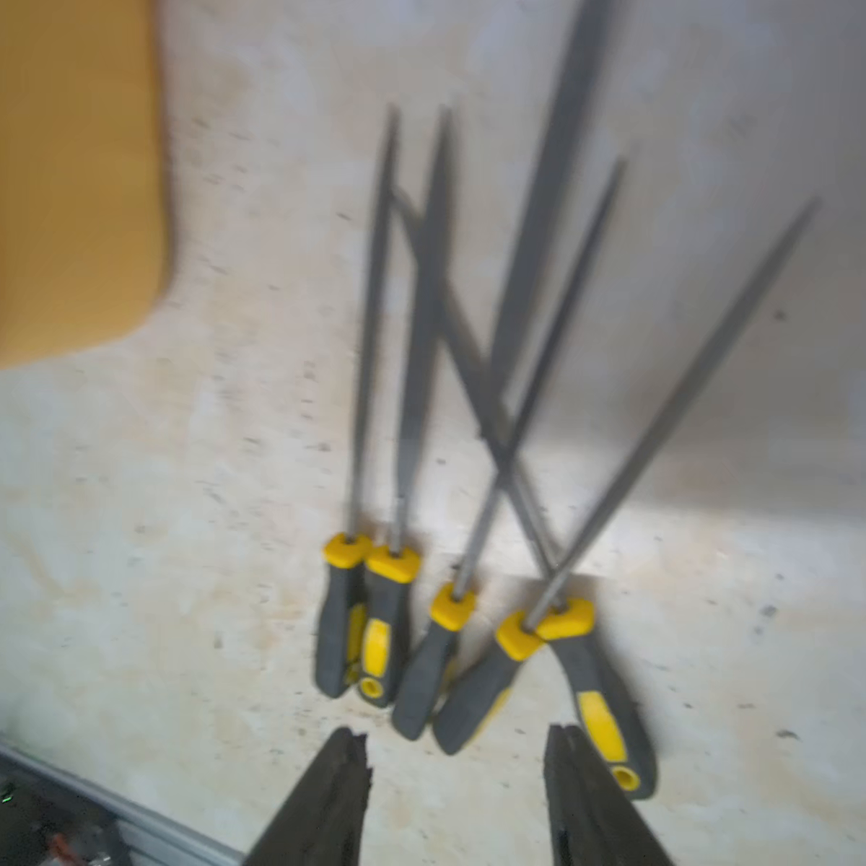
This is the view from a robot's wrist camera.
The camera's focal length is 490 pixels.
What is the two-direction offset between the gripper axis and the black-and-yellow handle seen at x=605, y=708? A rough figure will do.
0.04 meters to the right; 0.04 meters down

